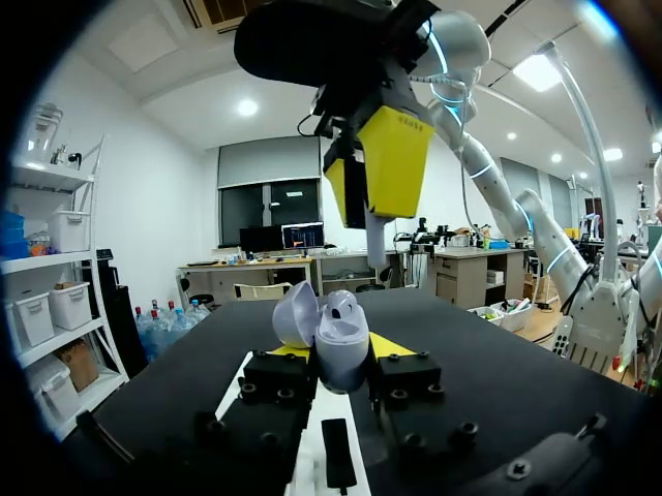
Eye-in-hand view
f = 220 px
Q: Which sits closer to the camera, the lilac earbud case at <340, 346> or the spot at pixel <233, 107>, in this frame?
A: The lilac earbud case at <340, 346>
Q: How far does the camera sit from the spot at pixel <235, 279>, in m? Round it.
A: About 2.68 meters
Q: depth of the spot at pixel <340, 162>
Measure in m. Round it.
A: About 0.10 meters
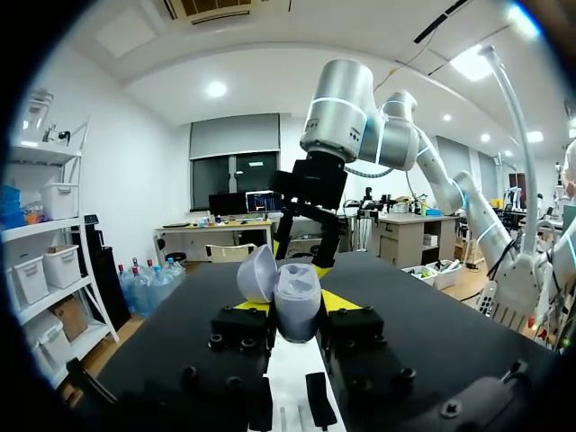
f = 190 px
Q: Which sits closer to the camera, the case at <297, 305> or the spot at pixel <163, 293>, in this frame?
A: The case at <297, 305>
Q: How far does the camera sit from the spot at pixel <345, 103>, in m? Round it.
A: About 0.23 meters
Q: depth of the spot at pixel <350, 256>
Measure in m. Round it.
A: About 0.70 meters
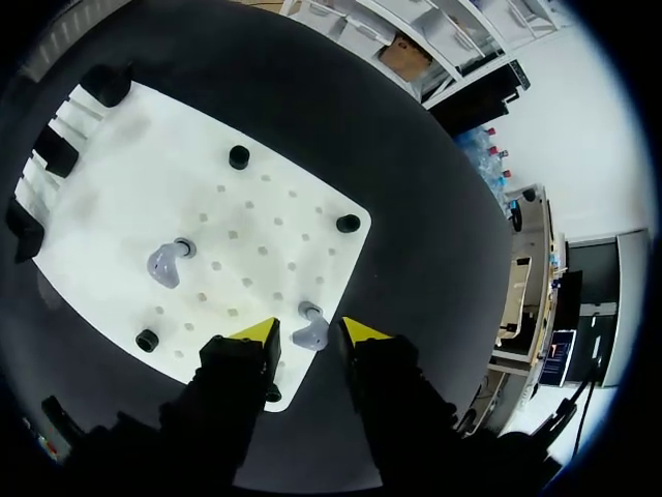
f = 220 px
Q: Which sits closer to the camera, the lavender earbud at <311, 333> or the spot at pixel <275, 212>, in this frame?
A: The lavender earbud at <311, 333>
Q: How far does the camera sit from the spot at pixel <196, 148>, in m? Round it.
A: About 0.11 meters
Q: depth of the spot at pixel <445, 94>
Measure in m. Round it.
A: About 0.98 meters
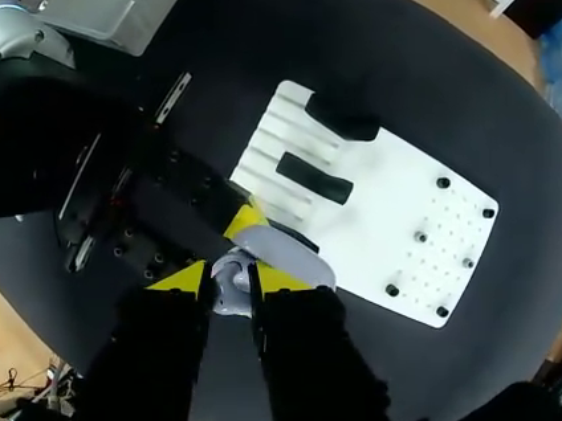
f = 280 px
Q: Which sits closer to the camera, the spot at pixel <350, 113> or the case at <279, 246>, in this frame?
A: The case at <279, 246>
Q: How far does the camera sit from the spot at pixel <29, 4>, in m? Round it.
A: About 0.23 meters
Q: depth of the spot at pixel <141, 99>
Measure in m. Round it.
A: About 0.26 meters
